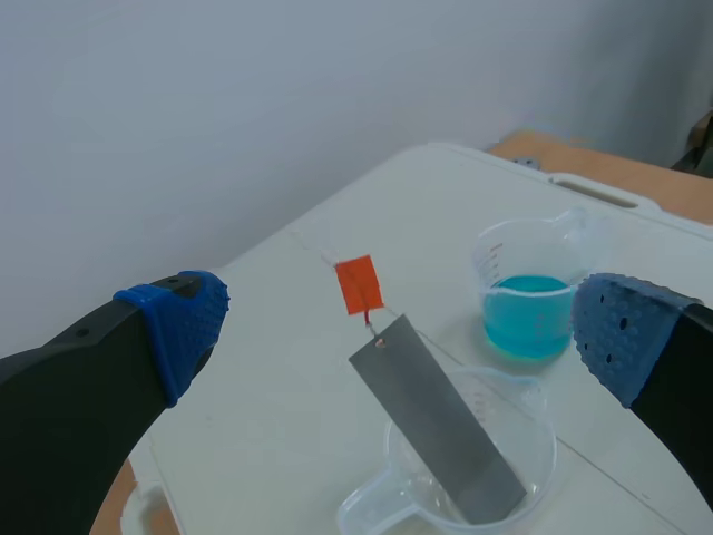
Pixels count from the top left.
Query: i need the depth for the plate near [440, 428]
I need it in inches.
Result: 10.8 in.
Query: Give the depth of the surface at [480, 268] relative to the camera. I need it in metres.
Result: Roughly 0.378 m from the viewpoint.
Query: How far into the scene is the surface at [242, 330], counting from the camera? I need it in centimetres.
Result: Somewhere near 47.9 cm.
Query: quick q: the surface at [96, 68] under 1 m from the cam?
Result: Yes.
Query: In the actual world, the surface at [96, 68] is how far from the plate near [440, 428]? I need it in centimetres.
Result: It's about 54.3 cm.
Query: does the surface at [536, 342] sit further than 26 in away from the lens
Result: No.
